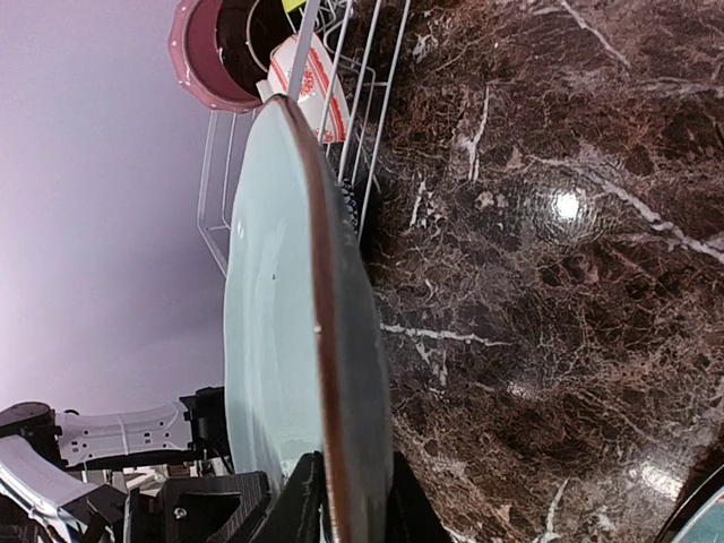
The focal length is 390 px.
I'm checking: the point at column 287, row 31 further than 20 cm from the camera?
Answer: Yes.
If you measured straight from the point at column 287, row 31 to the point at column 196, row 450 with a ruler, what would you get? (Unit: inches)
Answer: roughly 21.4 in
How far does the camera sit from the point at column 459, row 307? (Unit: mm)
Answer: 275 mm or so.
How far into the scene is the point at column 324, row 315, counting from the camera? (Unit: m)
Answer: The depth is 0.071 m.
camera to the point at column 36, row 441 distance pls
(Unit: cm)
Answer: Roughly 33.8 cm.
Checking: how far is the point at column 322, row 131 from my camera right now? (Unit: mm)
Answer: Estimated at 281 mm.
